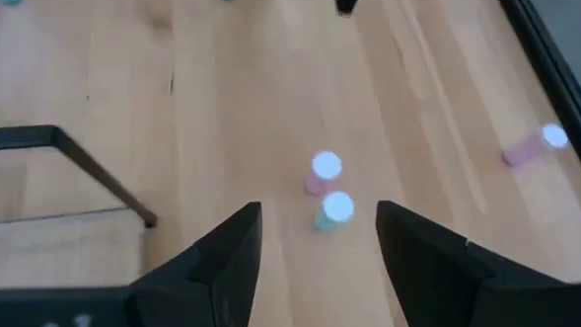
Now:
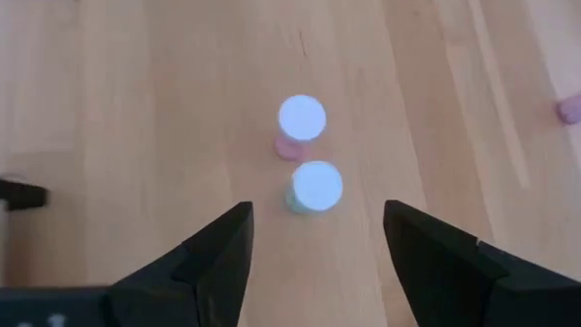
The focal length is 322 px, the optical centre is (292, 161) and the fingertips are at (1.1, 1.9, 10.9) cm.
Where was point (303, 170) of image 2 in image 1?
[326, 199]
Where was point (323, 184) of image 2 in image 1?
[340, 206]
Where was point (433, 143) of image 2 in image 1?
[415, 181]
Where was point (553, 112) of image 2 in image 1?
[500, 158]
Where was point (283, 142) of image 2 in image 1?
[312, 183]
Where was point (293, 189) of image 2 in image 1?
[319, 213]
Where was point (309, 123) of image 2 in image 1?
[331, 168]
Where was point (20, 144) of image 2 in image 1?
[139, 186]
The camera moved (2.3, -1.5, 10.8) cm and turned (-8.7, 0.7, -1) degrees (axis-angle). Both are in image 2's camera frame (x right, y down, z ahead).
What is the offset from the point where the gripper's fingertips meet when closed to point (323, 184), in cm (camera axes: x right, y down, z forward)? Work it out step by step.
Match in image 1: (340, 206)
Lens distortion: small
Without the rotation = (340, 206) rotated by (8.7, -0.7, 1) degrees = (335, 158)
Shift in y = 158 − 184 = -26 px
Pixels from centre = 158 − 161 = -3 px
Depth = (focal length × move down − pixels from centre × move ahead) ÷ shift = (322 × (-1.5) − (-3) × 10.8) ÷ (-26) = (-483 − (-32.4)) ÷ (-26) = -450.6 ÷ (-26) = 17.3 cm
Right of the camera = (x − centre x) × depth ÷ focal length = (323 − 292) × 17.3 ÷ 322 = 1.7 cm
Down from the camera = (y − centre y) × depth ÷ focal length = (184 − 161) × 17.3 ÷ 322 = 1.2 cm
Offset = (right, down, depth) − fingertips = (1.7, 1.2, 17.3) − (1.1, 1.9, 10.9) = (0.6, -0.7, 6.4) cm
Between the fingers? no
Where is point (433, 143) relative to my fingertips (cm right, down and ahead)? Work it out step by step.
Match in image 1: (415, 181)
Lens distortion: small
Without the rotation = (415, 181) rotated by (8.7, -0.7, 1) degrees = (411, 134)
Shift in x = 411 − 433 = -22 px
Pixels from centre = 411 − 292 = 119 px
Depth = (focal length × move right − pixels from centre × move ahead) ÷ shift = (322 × 2.3 − 119 × 10.8) ÷ (-22) = (740.6 − 1285.2) ÷ (-22) = -544.6 ÷ (-22) = 24.8 cm
Right of the camera = (x − centre x) × depth ÷ focal length = (433 − 292) × 24.8 ÷ 322 = 10.9 cm
Down from the camera = (y − centre y) × depth ÷ focal length = (143 − 161) × 24.8 ÷ 322 = -1.4 cm
Offset = (right, down, depth) − fingertips = (10.9, -1.4, 24.8) − (1.1, 1.9, 10.9) = (9.8, -3.3, 13.9) cm
Between the fingers? no
